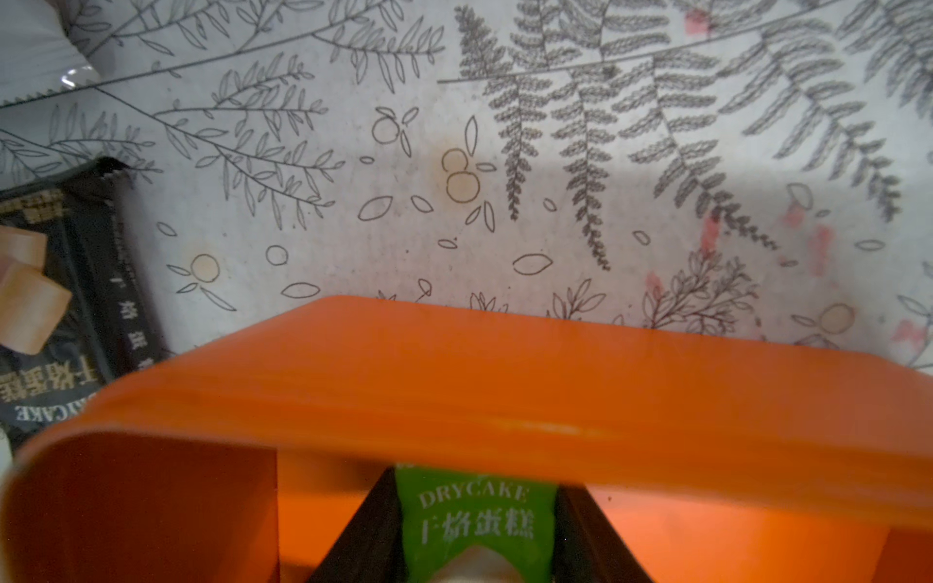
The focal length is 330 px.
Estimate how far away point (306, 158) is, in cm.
8.8
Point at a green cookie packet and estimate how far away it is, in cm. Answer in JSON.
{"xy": [461, 511], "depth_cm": 7.0}
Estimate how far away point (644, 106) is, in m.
0.082
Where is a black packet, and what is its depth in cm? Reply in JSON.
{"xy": [102, 343], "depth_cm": 8.7}
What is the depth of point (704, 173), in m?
0.084
